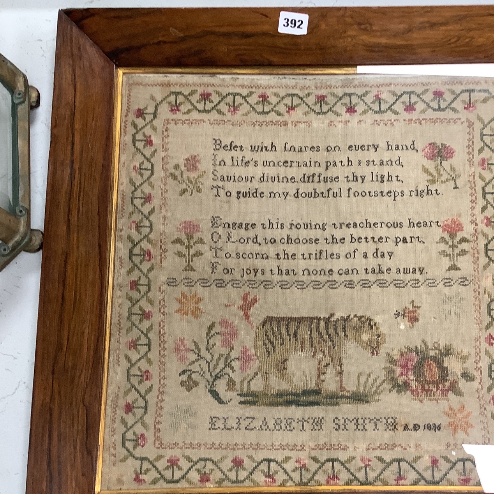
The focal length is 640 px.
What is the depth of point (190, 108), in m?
0.64
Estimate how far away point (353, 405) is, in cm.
60.2
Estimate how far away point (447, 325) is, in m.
0.61
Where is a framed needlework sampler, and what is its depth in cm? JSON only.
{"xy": [315, 293], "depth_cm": 61.6}
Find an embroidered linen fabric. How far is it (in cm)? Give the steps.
Location: (312, 281)
Edges: (168, 486), (455, 80)
Size in the image = sqrt((455 - 168)**2 + (486 - 80)**2) = 497 px
Actual size ~ 48.0 cm
Depth = focal length * actual size / size in the image = 640 * 48.0 / 497 = 61.8 cm
